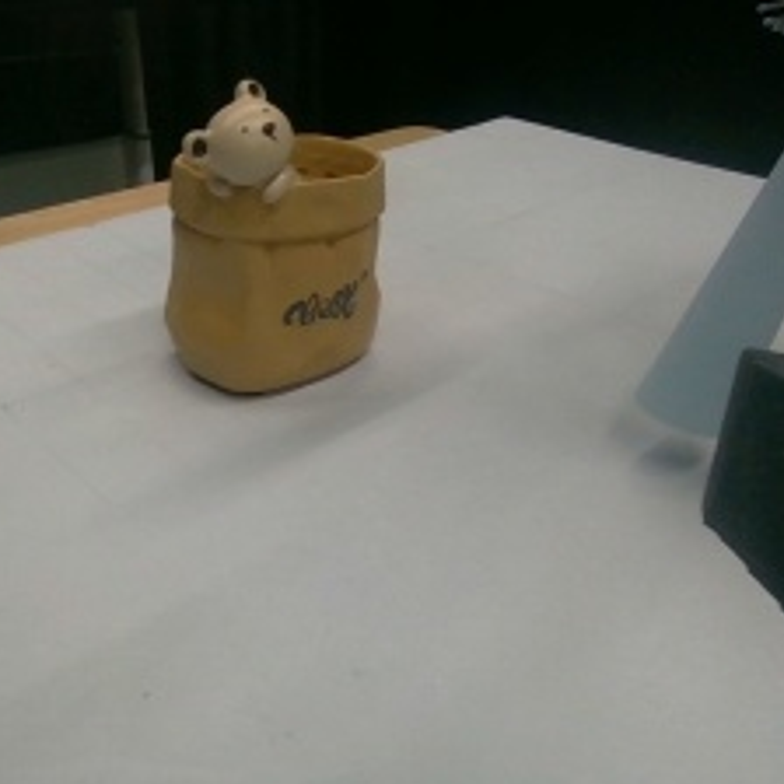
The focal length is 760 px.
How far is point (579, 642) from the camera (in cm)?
19.1
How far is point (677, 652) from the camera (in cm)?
18.8
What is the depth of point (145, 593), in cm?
20.2
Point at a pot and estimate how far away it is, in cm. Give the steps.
Pixel: (278, 288)
Opposite edges: (270, 391), (279, 108)
Span in pixels = sqrt((279 - 270)**2 + (391 - 108)**2) = 283 px
Actual span ~ 9.7 cm
Distance = focal length * actual span / span in pixels = 760 * 9.7 / 283 = 26.0 cm
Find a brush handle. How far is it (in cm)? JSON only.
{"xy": [782, 229], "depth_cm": 20.8}
